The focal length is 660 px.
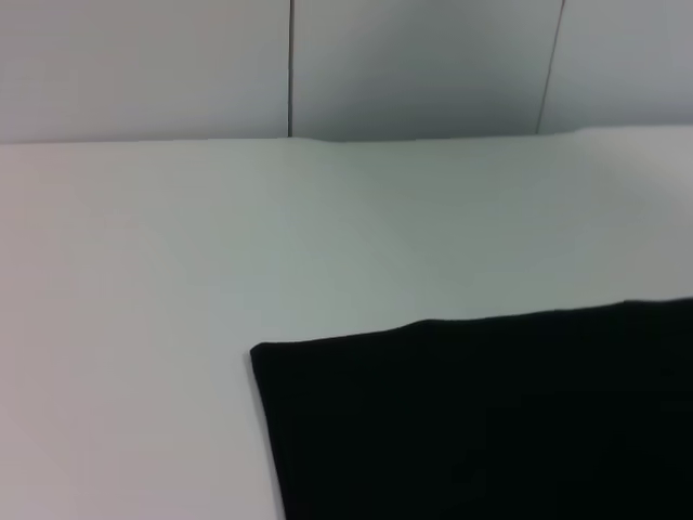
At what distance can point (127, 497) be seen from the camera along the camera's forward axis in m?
0.319

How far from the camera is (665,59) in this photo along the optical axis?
0.886 metres

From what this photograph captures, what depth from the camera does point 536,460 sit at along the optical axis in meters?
0.350

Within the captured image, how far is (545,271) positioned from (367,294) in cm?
15.2

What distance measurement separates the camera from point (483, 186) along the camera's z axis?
0.691m

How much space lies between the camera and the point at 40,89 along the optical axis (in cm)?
71.5

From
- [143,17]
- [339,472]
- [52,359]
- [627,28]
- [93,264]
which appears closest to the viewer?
[339,472]

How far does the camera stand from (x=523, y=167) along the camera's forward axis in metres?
0.751

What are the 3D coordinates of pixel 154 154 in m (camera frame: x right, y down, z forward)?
(-0.203, -0.120, 0.727)

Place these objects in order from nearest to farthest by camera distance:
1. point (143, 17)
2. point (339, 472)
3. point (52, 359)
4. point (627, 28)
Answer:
point (339, 472), point (52, 359), point (143, 17), point (627, 28)

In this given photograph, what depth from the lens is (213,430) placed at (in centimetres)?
35.9

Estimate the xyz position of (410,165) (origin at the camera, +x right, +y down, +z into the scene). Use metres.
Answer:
(0.081, -0.111, 0.739)

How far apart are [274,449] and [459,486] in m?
0.096

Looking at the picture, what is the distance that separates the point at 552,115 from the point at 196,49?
469mm

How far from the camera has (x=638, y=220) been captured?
0.635 meters

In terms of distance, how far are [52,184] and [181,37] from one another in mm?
219

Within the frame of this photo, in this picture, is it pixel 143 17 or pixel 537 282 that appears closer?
pixel 537 282

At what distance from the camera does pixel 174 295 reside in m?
0.476

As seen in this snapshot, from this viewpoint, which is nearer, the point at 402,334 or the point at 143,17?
the point at 402,334

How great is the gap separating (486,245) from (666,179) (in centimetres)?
29.9

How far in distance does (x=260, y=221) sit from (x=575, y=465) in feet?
1.118

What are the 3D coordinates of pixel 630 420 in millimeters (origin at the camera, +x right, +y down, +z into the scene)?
(167, 90, 381)

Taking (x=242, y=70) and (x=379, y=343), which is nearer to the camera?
(x=379, y=343)
